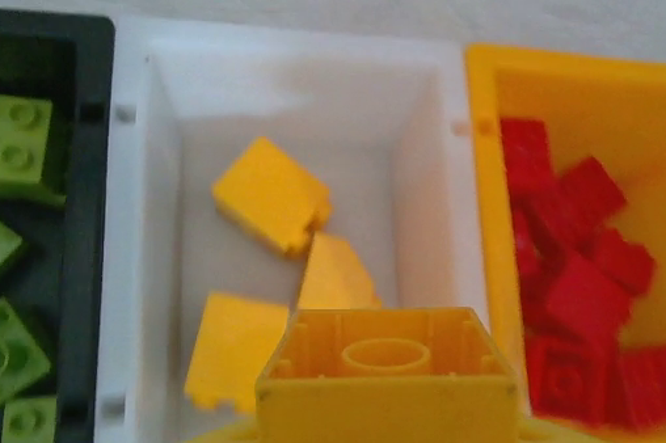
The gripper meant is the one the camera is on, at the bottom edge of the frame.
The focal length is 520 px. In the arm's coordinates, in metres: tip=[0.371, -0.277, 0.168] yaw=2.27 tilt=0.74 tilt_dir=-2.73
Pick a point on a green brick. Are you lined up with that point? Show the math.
Green brick: pixel (8, 355)
Going straight down, the gripper lands at: (388, 437)
Gap right in the image: about -0.111 m
Gap up in the image: about 0.017 m
Image right, in the arm's axes = (cos(yaw), sin(yaw)) = (cos(2.27), sin(2.27)) = (-0.644, 0.765)
Image up, in the arm's axes = (-sin(yaw), cos(yaw)) = (-0.765, -0.644)
Move = gap right * image right + gap up * image up = -0.111 * (-0.644, 0.765) + 0.017 * (-0.765, -0.644) = (0.058, -0.096) m
Goal = tip + move = (0.371, -0.277) + (0.058, -0.096) = (0.429, -0.373) m
Distance to move = sqrt(0.058^2 + (-0.096)^2) = 0.112 m
Lined up (within 0.02 m)? 0.112 >= 0.02, so no
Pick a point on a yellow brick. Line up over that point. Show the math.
Yellow brick: pixel (270, 195)
Going straight down, the gripper lands at: (388, 437)
Gap right in the image: about -0.021 m
Gap up in the image: about 0.081 m
Image right, in the arm's axes = (cos(yaw), sin(yaw)) = (cos(2.27), sin(2.27)) = (-0.644, 0.765)
Image up, in the arm's axes = (-sin(yaw), cos(yaw)) = (-0.765, -0.644)
Move = gap right * image right + gap up * image up = -0.021 * (-0.644, 0.765) + 0.081 * (-0.765, -0.644) = (-0.048, -0.068) m
Goal = tip + move = (0.371, -0.277) + (-0.048, -0.068) = (0.323, -0.345) m
Distance to move = sqrt((-0.048)^2 + (-0.068)^2) = 0.083 m
Lined up before moving (within 0.02 m)? 0.083 >= 0.02, so no
